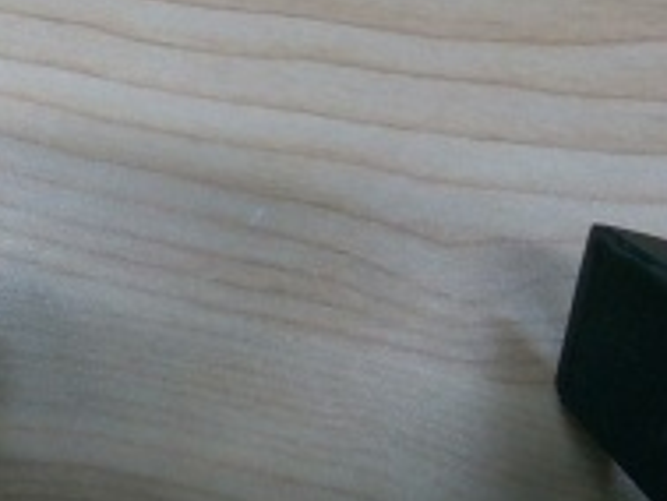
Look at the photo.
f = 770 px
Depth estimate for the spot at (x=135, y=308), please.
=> Approximately 4.1 inches.
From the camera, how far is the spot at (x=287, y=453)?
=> Approximately 3.9 inches.
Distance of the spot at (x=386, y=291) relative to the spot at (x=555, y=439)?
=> Approximately 1.1 inches.
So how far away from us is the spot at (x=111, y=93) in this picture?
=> Approximately 4.6 inches.
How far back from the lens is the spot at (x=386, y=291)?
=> Approximately 4.4 inches.
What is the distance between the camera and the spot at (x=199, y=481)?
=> Approximately 3.7 inches.
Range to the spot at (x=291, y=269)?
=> Approximately 4.3 inches.
